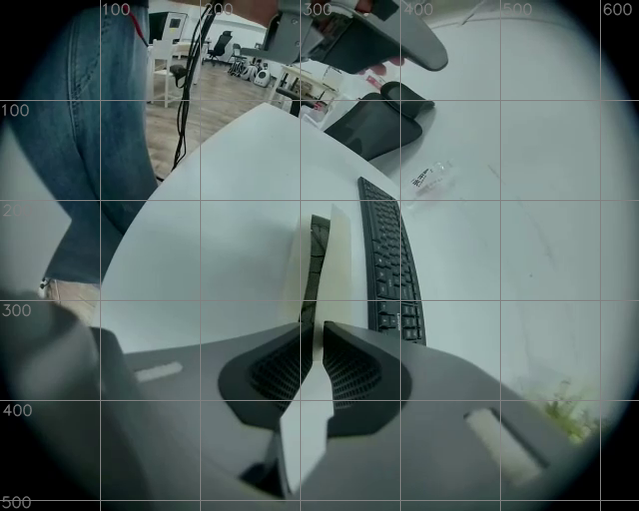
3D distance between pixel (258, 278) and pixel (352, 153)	48.7 cm
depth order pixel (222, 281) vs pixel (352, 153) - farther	pixel (352, 153)
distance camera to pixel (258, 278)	13.8 cm
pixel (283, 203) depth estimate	19.4 cm
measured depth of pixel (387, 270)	22.9 cm
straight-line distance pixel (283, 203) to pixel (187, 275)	14.0 cm
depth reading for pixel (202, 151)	15.6 cm
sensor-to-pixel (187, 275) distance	10.4 cm
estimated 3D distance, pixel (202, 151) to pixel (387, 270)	33.3 cm
